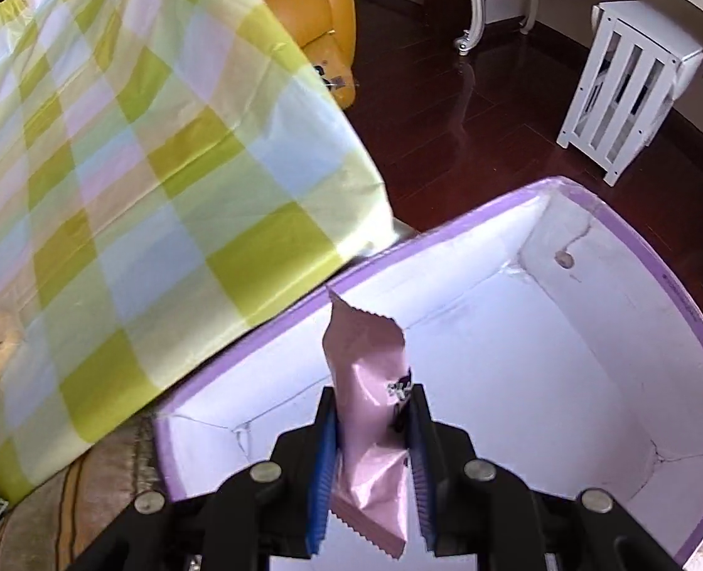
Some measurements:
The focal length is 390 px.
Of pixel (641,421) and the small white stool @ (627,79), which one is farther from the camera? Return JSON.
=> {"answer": "small white stool @ (627,79)"}
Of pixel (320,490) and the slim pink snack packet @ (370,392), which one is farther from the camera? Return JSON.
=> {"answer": "slim pink snack packet @ (370,392)"}
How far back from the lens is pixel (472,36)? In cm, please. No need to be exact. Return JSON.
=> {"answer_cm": 117}
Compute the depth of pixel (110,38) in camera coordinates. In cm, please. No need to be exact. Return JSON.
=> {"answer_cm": 27}
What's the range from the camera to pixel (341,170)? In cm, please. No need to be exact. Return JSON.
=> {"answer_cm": 20}
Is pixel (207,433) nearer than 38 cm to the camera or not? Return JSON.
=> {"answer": true}
